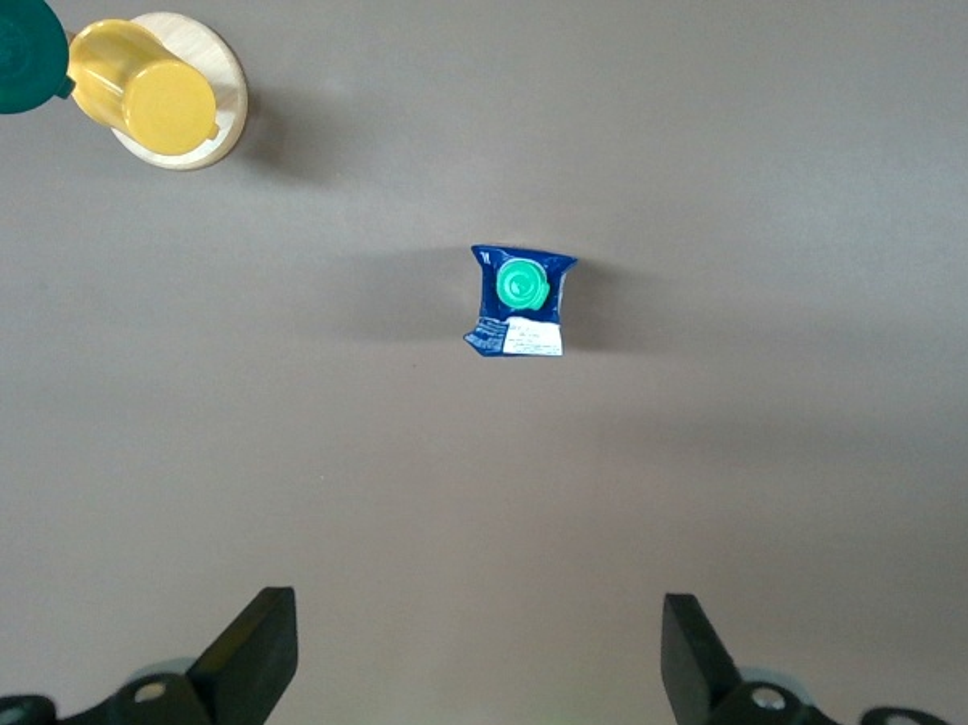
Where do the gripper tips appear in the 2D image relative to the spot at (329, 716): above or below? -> Above.
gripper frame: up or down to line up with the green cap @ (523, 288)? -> Up.
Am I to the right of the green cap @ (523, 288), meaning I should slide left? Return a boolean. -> False
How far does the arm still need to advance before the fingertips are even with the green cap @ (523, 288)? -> About 25.1 centimetres.
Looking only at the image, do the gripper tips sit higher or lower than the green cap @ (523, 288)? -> Lower.
